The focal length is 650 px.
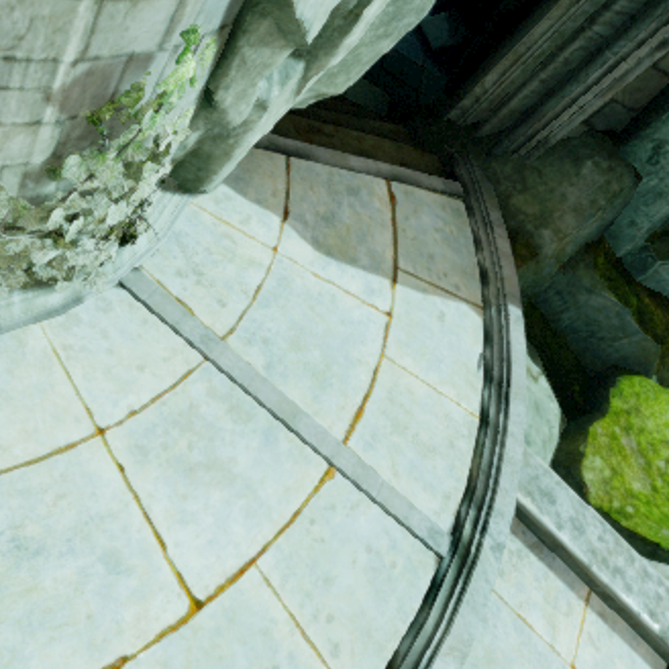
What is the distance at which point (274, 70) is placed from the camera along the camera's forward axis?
482 centimetres

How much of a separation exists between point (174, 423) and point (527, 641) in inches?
148

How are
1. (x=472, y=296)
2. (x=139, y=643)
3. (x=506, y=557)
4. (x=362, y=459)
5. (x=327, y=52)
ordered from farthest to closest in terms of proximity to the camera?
(x=472, y=296) > (x=506, y=557) > (x=362, y=459) > (x=327, y=52) > (x=139, y=643)

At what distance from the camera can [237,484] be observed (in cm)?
524

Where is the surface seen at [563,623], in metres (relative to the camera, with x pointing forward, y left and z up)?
(6.64, -2.08, -2.66)

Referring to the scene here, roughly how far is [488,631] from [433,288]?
3.47m

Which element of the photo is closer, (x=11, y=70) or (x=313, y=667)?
(x=11, y=70)

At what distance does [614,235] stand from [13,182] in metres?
8.05

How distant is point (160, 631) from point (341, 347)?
303cm

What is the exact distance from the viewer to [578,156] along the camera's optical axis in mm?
8608

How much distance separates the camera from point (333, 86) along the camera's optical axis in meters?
6.00

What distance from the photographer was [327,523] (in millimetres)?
5552

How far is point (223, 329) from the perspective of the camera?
19.0 feet

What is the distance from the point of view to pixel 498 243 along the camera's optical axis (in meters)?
8.45

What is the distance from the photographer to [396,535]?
589cm

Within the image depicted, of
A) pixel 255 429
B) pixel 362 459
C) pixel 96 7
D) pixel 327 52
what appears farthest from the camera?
pixel 362 459

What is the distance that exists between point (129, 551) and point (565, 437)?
240 inches

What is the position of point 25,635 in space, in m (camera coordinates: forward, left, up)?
(3.99, 1.93, -1.86)

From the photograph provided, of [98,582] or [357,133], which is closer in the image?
[98,582]

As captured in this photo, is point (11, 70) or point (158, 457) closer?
point (11, 70)

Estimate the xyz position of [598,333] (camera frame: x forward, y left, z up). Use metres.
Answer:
(9.53, -3.55, 0.06)

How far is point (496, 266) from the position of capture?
8.30m

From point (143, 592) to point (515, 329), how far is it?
5.07 metres
